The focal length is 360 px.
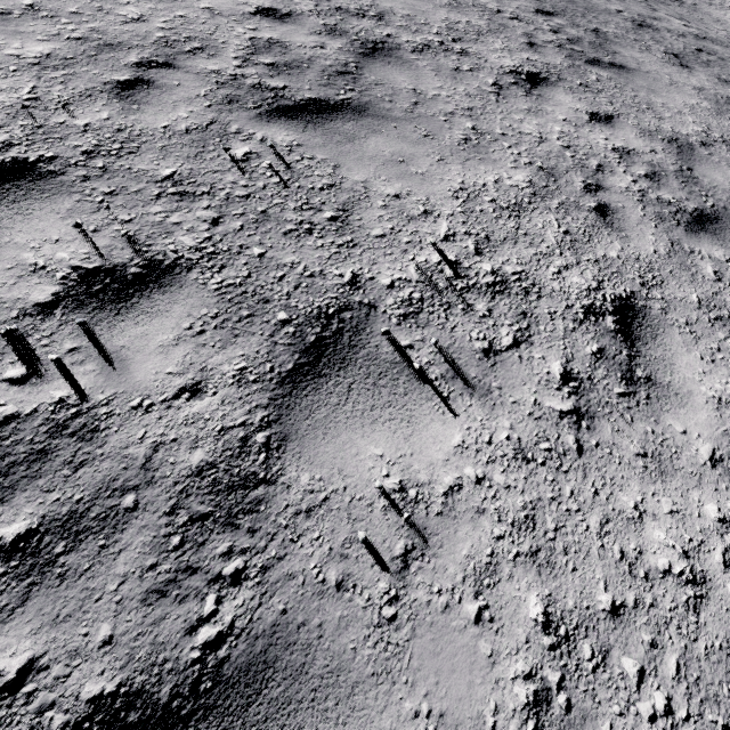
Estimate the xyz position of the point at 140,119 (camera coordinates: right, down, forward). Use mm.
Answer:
(-1630, -1788, 2654)

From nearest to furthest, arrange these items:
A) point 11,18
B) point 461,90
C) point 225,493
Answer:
point 225,493 < point 11,18 < point 461,90

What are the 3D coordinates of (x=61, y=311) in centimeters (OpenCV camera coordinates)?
(-150, -26, 180)

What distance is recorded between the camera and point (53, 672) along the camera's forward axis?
1.17m

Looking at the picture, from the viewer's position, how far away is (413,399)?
6.39ft

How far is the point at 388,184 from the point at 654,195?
3.00 metres

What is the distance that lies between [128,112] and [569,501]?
3.82 metres

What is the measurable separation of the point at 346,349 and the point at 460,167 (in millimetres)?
2319

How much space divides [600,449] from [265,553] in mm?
1806

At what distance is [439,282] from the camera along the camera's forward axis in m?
2.46

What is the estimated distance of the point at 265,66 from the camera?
342 cm

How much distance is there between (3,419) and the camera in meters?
1.51

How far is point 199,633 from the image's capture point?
1288mm

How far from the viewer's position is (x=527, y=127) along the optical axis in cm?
401

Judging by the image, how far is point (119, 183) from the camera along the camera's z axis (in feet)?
7.54

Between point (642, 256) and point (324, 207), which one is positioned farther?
point (642, 256)

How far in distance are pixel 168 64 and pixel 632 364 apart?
432 centimetres

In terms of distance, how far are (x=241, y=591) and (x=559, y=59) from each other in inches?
302

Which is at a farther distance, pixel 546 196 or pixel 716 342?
pixel 546 196

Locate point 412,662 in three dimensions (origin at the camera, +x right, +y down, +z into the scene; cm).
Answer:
(18, 111, 136)

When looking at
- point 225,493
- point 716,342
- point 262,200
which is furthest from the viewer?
point 716,342

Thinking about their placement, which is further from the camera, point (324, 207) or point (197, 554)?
point (324, 207)

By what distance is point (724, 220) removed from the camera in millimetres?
3902
